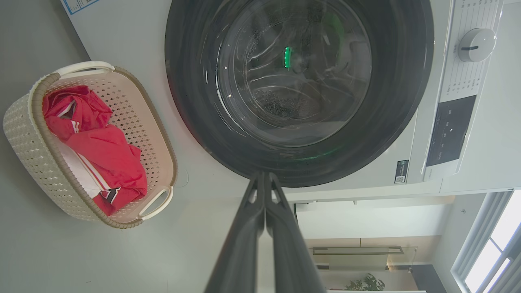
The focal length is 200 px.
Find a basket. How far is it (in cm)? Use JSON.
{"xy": [118, 88], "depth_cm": 38.6}
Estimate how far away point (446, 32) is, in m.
0.333
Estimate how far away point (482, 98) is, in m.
0.391
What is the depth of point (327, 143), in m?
0.459
